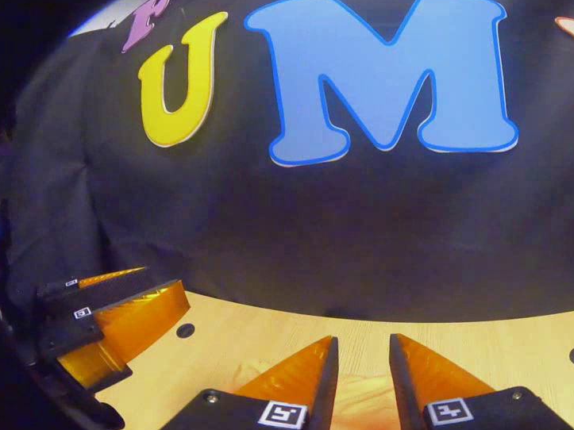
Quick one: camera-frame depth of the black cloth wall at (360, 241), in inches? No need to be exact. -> Around 15 in
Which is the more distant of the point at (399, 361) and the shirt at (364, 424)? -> The shirt at (364, 424)
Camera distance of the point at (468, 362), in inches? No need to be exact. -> Around 11 in
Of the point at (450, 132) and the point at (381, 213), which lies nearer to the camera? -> The point at (450, 132)
